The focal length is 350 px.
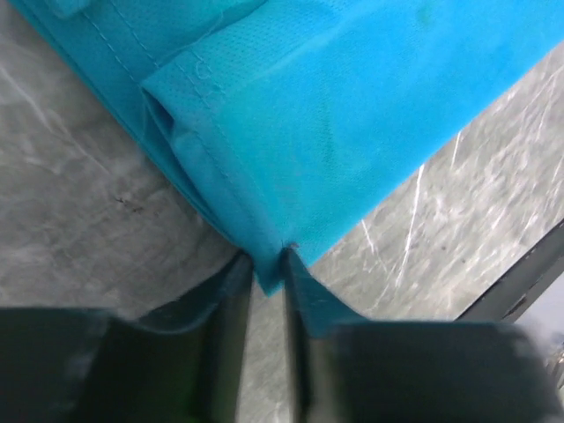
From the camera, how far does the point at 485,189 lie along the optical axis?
0.820 feet

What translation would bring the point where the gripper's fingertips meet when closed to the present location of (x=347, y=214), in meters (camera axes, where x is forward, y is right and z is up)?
(0.011, 0.037, 0.017)

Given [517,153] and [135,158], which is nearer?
[135,158]

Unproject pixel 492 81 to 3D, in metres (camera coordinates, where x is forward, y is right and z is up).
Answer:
(0.188, 0.117, 0.073)

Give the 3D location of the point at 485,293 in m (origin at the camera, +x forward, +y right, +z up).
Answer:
(0.348, 0.208, -0.081)

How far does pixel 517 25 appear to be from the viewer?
0.183 meters

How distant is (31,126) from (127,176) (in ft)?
0.094

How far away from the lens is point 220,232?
13.4 cm

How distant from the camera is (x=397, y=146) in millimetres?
165

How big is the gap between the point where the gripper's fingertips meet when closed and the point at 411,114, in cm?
9.4

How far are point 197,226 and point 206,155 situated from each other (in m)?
0.035

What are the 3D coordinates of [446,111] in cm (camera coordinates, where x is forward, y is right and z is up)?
(17.6, 8.5, 5.3)

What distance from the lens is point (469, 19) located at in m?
0.161

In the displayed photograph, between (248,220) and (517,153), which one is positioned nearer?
(248,220)

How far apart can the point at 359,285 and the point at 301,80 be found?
0.135 metres

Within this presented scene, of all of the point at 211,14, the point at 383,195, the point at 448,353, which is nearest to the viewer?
the point at 448,353

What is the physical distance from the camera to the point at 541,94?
23.7cm

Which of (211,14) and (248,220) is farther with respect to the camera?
(248,220)

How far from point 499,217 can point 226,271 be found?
26.5 cm

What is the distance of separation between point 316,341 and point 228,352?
0.170ft

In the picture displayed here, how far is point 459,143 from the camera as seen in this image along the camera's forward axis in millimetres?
207

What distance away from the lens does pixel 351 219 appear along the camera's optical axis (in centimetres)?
16.4

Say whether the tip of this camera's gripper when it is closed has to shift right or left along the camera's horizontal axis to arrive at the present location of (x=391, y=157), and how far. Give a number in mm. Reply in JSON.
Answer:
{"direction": "right", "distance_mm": 59}

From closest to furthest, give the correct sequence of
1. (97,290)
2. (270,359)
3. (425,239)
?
(97,290) → (270,359) → (425,239)

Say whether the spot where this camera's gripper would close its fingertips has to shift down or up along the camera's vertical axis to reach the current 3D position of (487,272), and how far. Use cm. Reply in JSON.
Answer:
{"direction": "down", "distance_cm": 3.8}

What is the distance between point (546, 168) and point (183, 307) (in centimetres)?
33.8

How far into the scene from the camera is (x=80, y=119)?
0.098m
